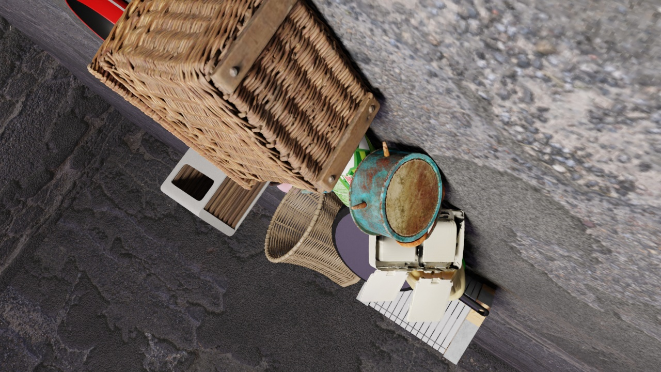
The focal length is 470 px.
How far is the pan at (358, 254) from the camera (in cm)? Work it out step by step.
Edges: (338, 212), (484, 315)
True size parallel to the image plane: about 35.4 cm
Size in the image = sqrt((484 - 338)^2 + (315 - 212)^2) = 179 px
Depth = focal length * true size / size in the image = 470 * 35.4 / 179 = 92.9 cm
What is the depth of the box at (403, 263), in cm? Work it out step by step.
Edges: (439, 210), (439, 321)
True size parallel to the image plane: about 16.8 cm
Size in the image = 321 - 210 = 111 px
Depth = focal length * true size / size in the image = 470 * 16.8 / 111 = 71.1 cm
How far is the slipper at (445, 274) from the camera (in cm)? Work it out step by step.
Edges: (460, 210), (412, 288)
True size parallel to the image plane: about 15.8 cm
Size in the image = sqrt((460 - 412)^2 + (288 - 210)^2) = 92 px
Depth = focal length * true size / size in the image = 470 * 15.8 / 92 = 80.7 cm
